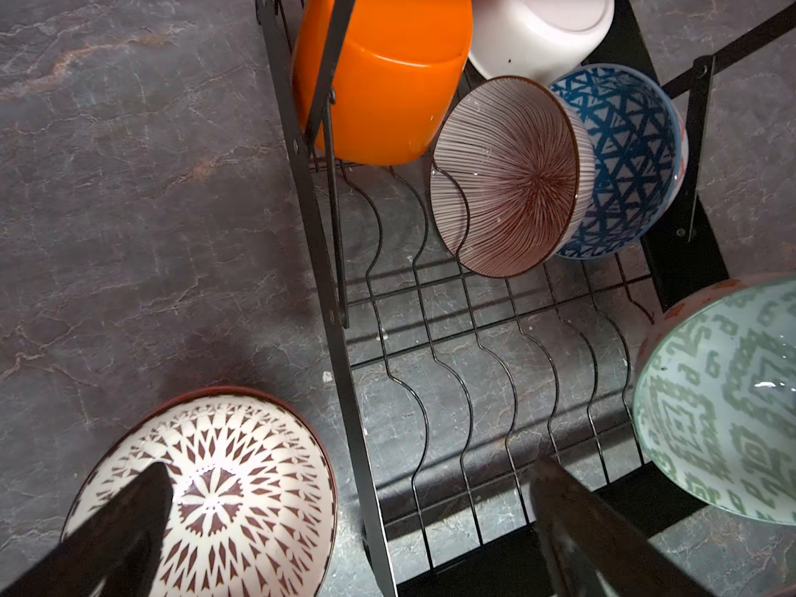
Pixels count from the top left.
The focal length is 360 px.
### Can you confirm the red-patterned bowl seen at (230, 499) lies to the right of the end effector? (yes/no)
No.

### Is the green-patterned bowl seen at (758, 399) less than 20 centimeters from the gripper's fingertips? (yes/no)
No.

### What distance along the pointing axis separates the jaws from the red-patterned bowl seen at (230, 499)? Answer in a sentence.
The red-patterned bowl seen at (230, 499) lies ahead of the gripper tips, along the gripper axis, by 6.4 centimeters.

### vertical gripper-frame offset to the red-patterned bowl seen at (230, 499)? Answer in a sentence.
In the wrist view, the vertical jog that puts the tool tip in line with the red-patterned bowl seen at (230, 499) is 10.7 centimeters down.

